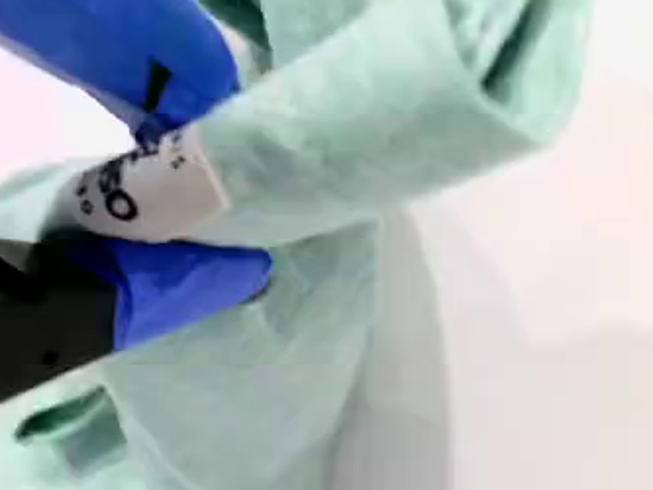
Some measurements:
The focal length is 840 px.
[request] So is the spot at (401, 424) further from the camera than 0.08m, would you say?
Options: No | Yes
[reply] Yes
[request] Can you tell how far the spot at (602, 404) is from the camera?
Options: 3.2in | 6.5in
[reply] 6.5in
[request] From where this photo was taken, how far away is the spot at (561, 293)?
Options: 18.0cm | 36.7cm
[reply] 18.0cm
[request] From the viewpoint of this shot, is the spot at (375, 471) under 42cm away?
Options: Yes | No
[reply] Yes
